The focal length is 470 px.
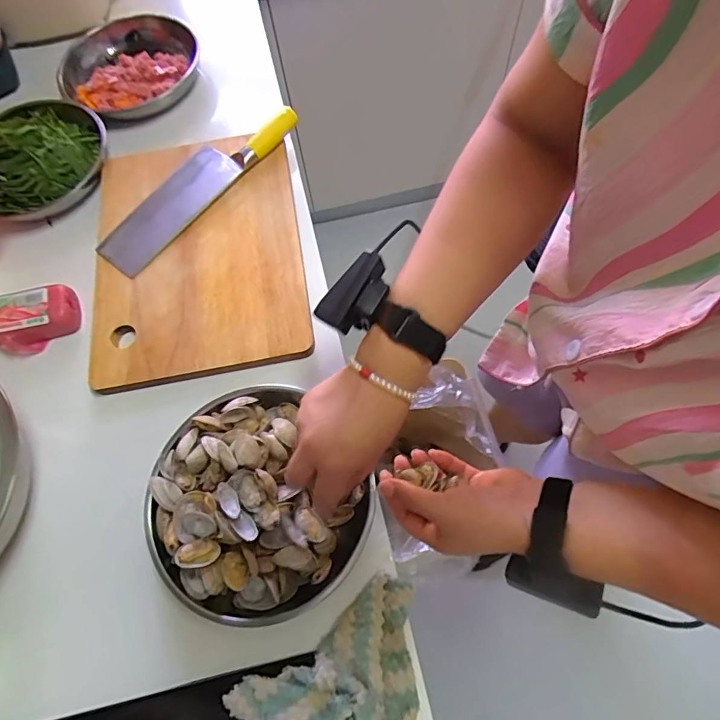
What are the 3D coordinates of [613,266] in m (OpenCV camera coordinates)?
(0.178, -0.066, 0.327)

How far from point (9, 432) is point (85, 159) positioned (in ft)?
1.297

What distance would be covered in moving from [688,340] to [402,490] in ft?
0.784

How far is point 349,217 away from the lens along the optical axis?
171.3cm

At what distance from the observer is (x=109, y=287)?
569mm

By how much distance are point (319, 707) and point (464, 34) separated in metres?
1.416

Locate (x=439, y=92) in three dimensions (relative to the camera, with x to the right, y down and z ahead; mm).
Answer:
(227, -765, 1331)

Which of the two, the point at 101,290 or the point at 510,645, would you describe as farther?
the point at 510,645

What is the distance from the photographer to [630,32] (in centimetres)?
22.9

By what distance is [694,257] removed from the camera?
26.3 centimetres

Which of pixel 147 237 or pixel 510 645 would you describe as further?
pixel 510 645

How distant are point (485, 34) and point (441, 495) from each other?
1286 mm

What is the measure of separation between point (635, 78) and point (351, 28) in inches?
39.40

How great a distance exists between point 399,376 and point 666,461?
0.183 metres

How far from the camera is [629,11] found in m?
0.221

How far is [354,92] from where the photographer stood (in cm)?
119.3

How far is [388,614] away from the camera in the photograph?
0.415 meters

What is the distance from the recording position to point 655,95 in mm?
240

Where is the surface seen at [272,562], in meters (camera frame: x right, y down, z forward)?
(-0.076, 0.176, 0.405)

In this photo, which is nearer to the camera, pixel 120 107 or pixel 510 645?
pixel 120 107

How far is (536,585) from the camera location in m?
0.370

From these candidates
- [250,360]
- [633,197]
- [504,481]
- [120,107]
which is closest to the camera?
[633,197]

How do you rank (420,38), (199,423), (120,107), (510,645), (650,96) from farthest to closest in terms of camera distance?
(510,645) > (420,38) > (120,107) > (199,423) > (650,96)
